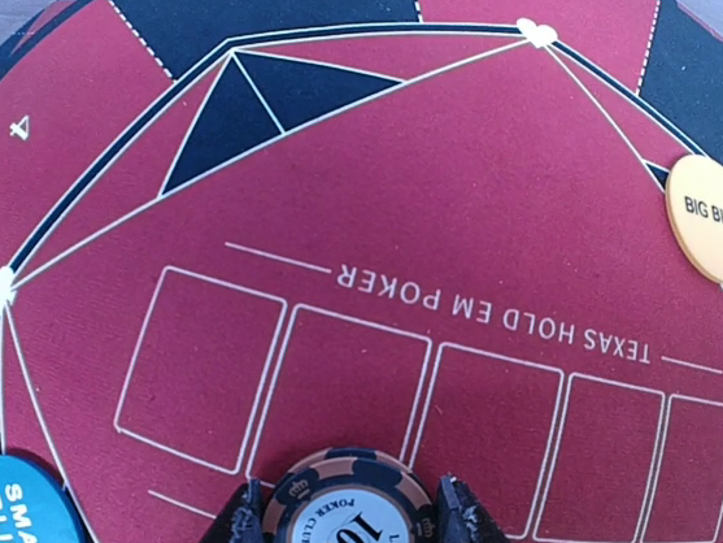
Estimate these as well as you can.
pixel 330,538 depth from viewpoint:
8.2 centimeters
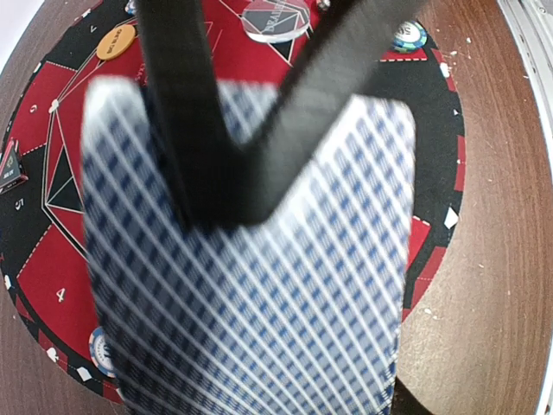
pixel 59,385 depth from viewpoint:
17.6 centimeters
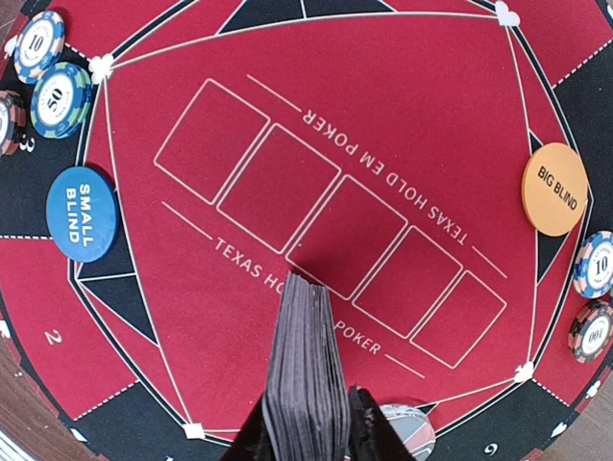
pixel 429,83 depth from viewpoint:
12.9 centimeters
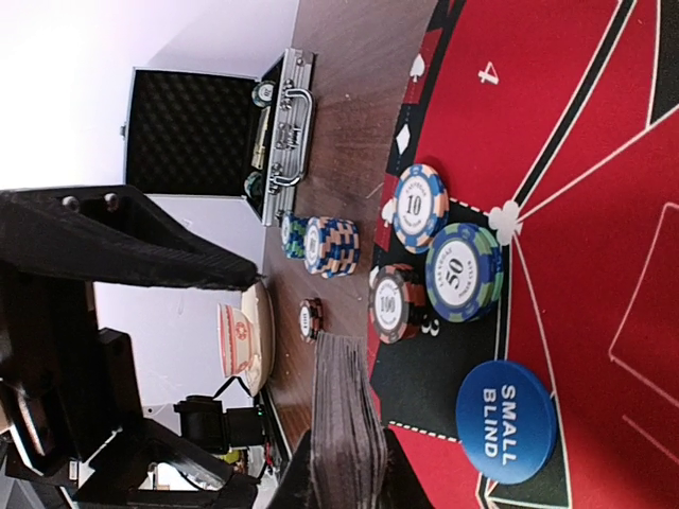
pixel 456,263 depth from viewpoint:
13.9 centimeters
